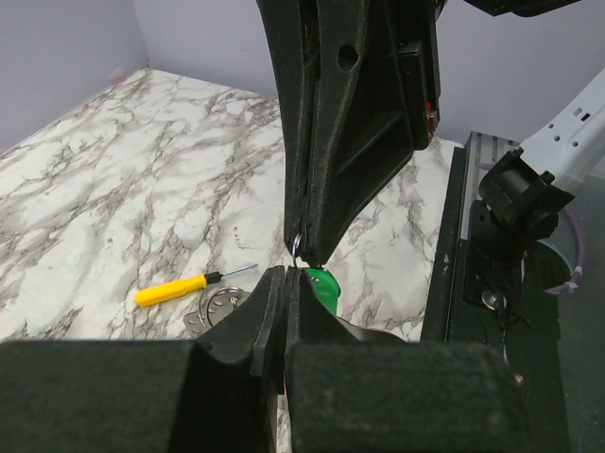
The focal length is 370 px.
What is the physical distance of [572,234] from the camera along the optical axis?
1.821ft

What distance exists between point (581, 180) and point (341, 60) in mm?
375

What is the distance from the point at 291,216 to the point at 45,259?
0.45m

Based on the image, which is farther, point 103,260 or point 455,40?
point 455,40

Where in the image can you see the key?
(321, 288)

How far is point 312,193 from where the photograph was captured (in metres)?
0.15

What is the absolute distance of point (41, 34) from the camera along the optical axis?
2.043 ft

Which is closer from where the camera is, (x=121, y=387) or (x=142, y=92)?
(x=121, y=387)

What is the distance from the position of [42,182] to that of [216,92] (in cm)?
37.7

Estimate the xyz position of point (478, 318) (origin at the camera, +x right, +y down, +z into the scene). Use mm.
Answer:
(209, 106, 445)

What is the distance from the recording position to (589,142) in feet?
1.19

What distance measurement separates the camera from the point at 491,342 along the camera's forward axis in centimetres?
42.5

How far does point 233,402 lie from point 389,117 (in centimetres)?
15.0

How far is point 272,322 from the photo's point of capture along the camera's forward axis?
90 millimetres

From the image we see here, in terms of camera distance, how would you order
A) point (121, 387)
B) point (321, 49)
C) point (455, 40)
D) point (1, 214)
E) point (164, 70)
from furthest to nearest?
point (164, 70) → point (455, 40) → point (1, 214) → point (321, 49) → point (121, 387)

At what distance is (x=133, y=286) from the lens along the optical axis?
1.472 feet

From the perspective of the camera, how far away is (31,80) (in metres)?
0.63

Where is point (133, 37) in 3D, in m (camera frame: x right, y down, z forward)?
(-0.380, -0.429, 0.810)
